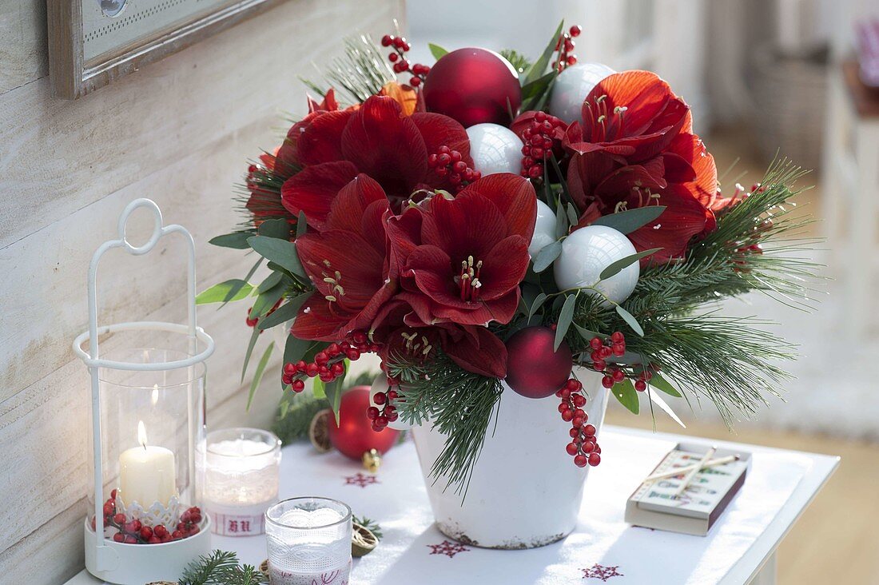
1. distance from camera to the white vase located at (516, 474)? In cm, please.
The white vase located at (516, 474) has a depth from the camera of 140.9cm.
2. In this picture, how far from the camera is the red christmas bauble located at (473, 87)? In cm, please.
Along the camera's viewing axis, the red christmas bauble located at (473, 87) is 141.0cm out.
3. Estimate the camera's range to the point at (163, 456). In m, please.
Seen from the camera, the point at (163, 456) lies at a depth of 1.383m.
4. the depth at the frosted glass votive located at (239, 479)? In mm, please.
From where the picture was taken, the frosted glass votive located at (239, 479) is about 1461mm away.
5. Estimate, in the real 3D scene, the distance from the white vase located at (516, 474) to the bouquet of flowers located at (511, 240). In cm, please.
Measured point to point, the white vase located at (516, 474) and the bouquet of flowers located at (511, 240) are 22.5cm apart.
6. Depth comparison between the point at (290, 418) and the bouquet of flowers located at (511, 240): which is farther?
Checking the point at (290, 418) against the bouquet of flowers located at (511, 240), the farther from the camera turns out to be the point at (290, 418).
